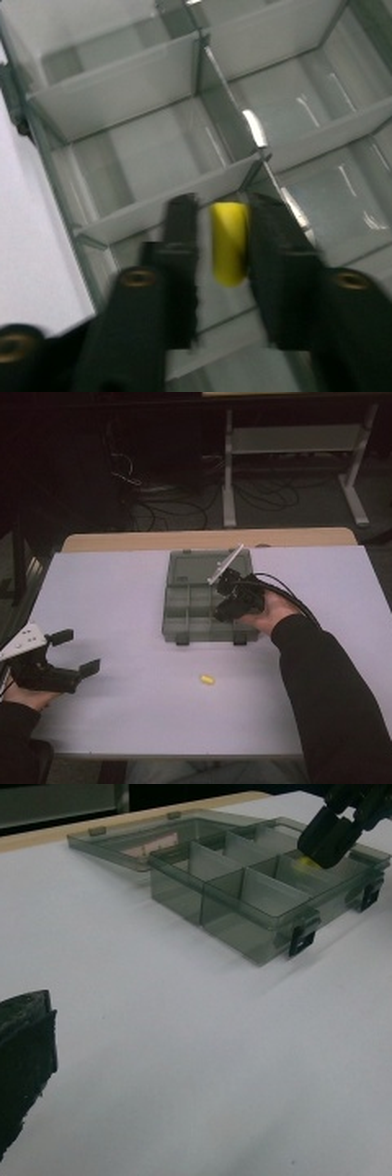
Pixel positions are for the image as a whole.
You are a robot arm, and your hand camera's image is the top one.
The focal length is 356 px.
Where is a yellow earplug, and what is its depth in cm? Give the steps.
Position in the image: (231, 242)
Edge pixels: (228, 201), (228, 286)
Apparent size = 286 - 201 = 85 px
Real size: about 2.2 cm
Depth = focal length * real size / apparent size = 356 * 2.2 / 85 = 9.2 cm
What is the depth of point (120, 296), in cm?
6.1
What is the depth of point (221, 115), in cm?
13.8
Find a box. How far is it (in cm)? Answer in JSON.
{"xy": [364, 154], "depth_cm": 15.5}
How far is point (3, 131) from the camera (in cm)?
15.8
